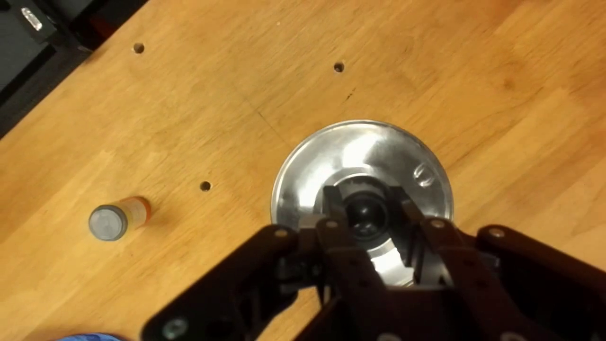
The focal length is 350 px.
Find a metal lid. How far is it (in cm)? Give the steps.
Pixel: (108, 221)
Opposite edges: (107, 205), (107, 240)
Size in the image = 240 - 205 = 35 px
Physical size ~ 2.6 cm
Distance = focal length * physical size / size in the image = 350 * 2.6 / 35 = 26.0 cm
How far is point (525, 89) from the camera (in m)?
0.309
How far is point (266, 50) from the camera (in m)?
0.304
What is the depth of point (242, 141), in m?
0.310
